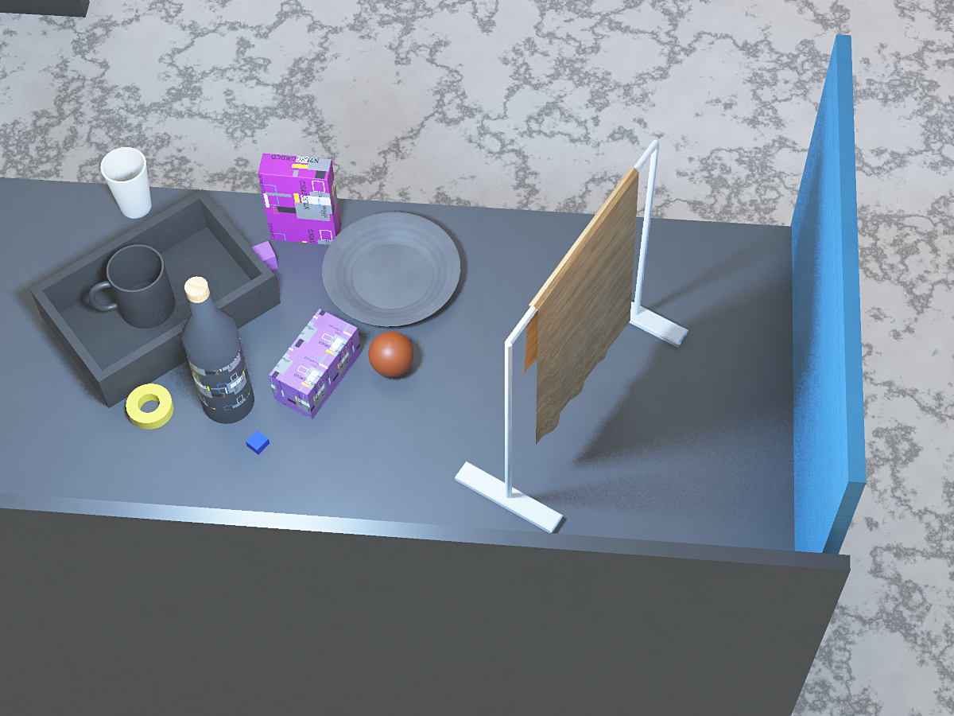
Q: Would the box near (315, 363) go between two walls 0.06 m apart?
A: No
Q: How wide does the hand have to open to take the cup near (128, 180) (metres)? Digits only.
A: 0.06
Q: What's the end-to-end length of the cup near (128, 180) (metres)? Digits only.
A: 0.11
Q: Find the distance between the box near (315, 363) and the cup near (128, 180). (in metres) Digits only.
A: 0.43
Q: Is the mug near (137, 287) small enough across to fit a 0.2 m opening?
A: Yes
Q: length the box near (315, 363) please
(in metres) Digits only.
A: 0.15
